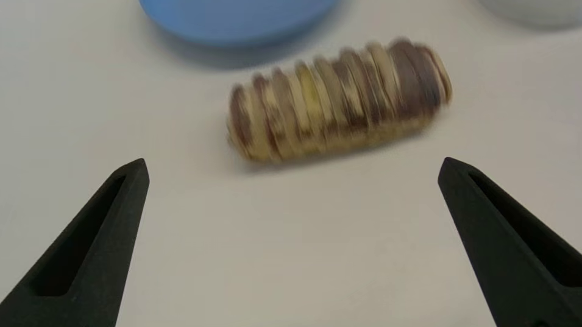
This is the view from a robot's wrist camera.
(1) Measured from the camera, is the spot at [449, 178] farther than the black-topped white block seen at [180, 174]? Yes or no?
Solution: Not found.
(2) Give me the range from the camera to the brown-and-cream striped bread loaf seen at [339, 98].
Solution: 25 cm.
